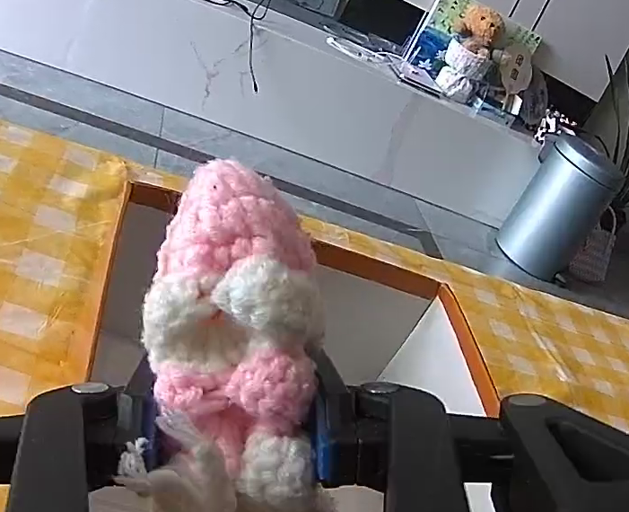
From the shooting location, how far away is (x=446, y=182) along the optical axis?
1.948 m

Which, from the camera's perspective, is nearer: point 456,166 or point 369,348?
point 369,348

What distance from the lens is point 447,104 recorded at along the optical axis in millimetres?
1810

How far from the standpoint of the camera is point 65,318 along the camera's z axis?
15.56 inches

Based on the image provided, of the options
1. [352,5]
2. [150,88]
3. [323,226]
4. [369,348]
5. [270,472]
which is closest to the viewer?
[270,472]

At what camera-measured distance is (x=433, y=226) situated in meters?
1.849

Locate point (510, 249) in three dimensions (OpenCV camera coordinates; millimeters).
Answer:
(579, -14, 1933)

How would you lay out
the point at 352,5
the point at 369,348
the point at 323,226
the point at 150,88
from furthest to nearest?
the point at 352,5
the point at 150,88
the point at 323,226
the point at 369,348

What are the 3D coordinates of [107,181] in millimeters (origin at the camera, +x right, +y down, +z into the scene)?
(-172, -61, 539)

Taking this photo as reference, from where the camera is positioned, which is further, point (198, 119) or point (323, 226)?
point (198, 119)

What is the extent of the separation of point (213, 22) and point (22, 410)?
1.415 metres

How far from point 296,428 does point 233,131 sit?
1.687 m

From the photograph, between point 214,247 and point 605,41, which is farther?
point 605,41

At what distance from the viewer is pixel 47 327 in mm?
383

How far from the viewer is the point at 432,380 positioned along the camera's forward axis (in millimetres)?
392

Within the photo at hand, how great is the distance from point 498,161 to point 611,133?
0.609m

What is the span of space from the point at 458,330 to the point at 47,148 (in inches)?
14.74

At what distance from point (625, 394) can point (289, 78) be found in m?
1.261

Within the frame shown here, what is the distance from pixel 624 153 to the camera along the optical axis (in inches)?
87.51

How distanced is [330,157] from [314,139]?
72mm

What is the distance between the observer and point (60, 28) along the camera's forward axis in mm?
1514

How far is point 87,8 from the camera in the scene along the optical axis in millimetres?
1500

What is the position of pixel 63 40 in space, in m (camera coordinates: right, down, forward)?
(-0.623, -0.534, 1.534)
